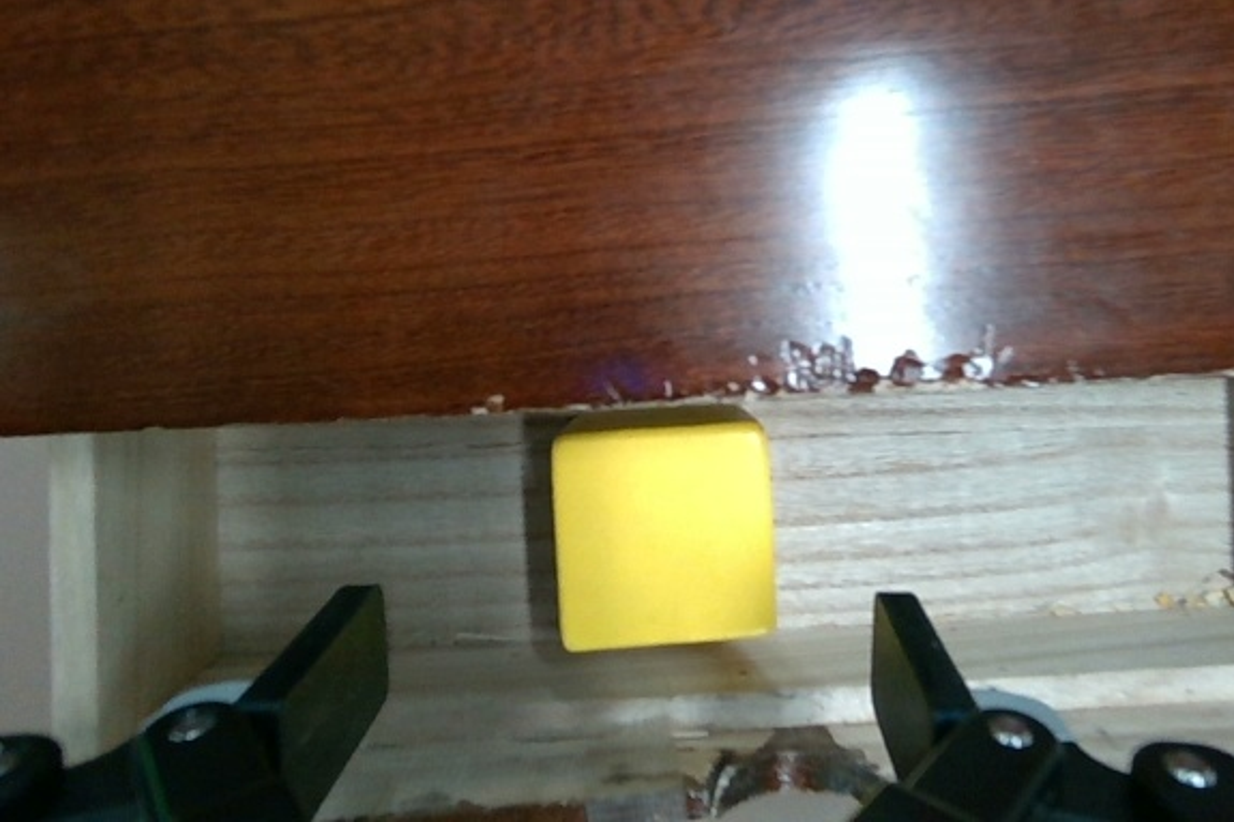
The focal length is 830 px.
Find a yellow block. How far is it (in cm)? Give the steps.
Position in the image: (666, 488)
Opposite edges: (557, 533), (771, 521)
Apparent size = √((771 - 557)² + (533 - 521)²) = 214 px
True size ≈ 4.8 cm
Distance from the camera = focal length · true size / apparent size = 830 · 4.8 / 214 = 18.6 cm
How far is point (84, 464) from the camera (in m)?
0.178
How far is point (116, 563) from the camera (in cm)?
18.5
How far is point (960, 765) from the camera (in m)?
0.099
